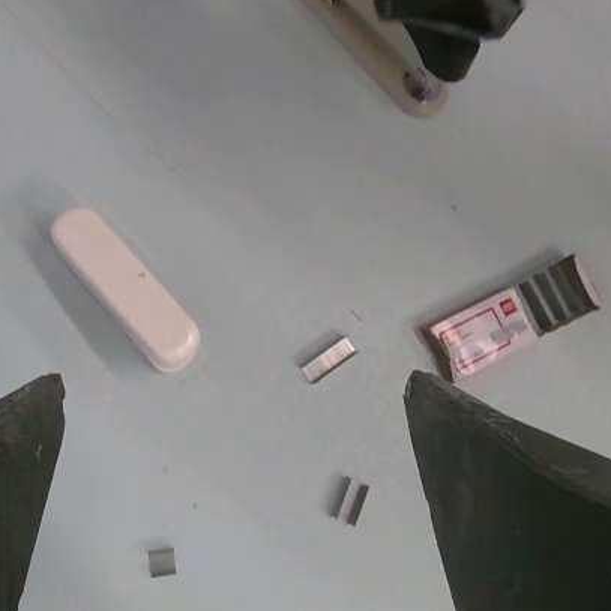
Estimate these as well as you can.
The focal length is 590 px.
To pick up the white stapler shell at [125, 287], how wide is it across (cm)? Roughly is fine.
3 cm wide.
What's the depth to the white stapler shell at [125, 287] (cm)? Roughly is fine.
It's roughly 30 cm from the lens.
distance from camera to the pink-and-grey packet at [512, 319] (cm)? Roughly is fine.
The pink-and-grey packet at [512, 319] sits about 38 cm away.
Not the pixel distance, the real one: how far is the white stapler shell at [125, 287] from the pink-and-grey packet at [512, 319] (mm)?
roughly 250 mm
